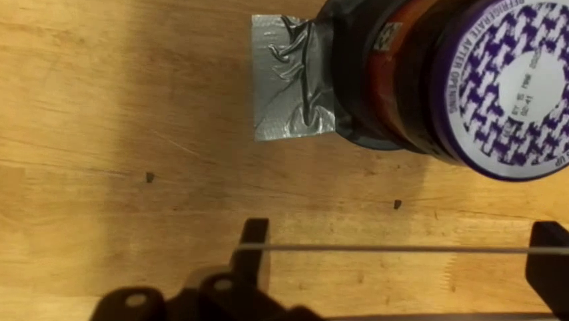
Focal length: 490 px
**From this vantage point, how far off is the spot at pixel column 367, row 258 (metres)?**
0.311

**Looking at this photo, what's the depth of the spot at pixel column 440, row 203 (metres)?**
0.309

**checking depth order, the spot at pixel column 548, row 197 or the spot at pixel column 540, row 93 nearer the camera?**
spot at pixel column 540, row 93

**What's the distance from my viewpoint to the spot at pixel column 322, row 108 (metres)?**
0.283

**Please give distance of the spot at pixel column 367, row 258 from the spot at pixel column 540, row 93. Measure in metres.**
0.179

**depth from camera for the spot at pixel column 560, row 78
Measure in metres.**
0.156

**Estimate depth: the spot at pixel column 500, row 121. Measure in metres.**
0.156

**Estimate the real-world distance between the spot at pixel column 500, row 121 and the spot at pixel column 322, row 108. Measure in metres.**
0.137

